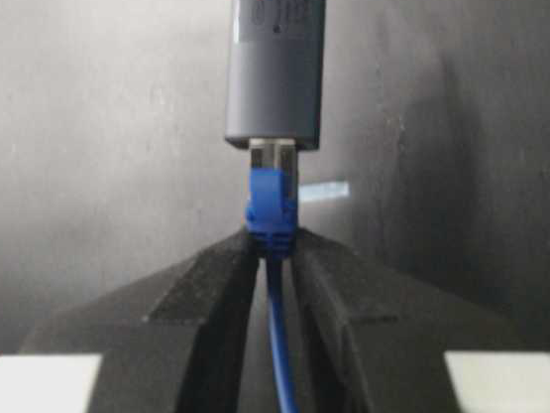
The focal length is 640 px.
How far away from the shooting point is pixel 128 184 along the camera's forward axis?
230 mm

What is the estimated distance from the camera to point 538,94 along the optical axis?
0.693 feet

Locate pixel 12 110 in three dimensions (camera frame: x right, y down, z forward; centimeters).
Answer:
(-10.3, -3.7, 25.1)

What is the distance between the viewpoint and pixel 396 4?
0.232 metres

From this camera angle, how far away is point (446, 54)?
222mm

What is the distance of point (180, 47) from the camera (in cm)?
24.7

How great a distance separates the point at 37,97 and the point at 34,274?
0.072 metres

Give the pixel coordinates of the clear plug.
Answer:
(274,155)

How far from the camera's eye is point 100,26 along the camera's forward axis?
258mm

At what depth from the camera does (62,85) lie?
0.824ft

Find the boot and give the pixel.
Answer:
(271, 212)

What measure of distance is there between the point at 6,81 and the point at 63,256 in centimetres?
8.2

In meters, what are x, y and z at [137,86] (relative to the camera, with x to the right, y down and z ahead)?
(-0.052, -0.045, 0.244)

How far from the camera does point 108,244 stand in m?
0.223

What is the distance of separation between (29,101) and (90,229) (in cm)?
6.3
